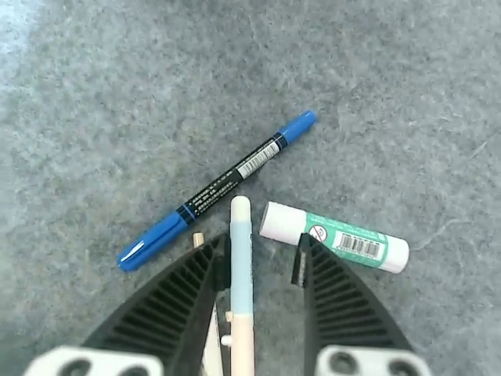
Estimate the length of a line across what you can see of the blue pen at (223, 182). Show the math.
True size: about 14.0 cm
Opposite edges: (119, 268), (312, 111)
Apparent size = sqrt((312 - 119)^2 + (268 - 111)^2) = 249 px
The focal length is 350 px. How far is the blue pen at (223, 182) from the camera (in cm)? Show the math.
Depth = focal length * true size / apparent size = 350 * 14.0 / 249 = 19.7 cm
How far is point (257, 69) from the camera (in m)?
0.23
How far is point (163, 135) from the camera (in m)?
0.21
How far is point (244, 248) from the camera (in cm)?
19.1
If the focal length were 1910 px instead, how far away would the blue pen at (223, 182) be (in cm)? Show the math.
Depth = focal length * true size / apparent size = 1910 * 14.0 / 249 = 107.4 cm
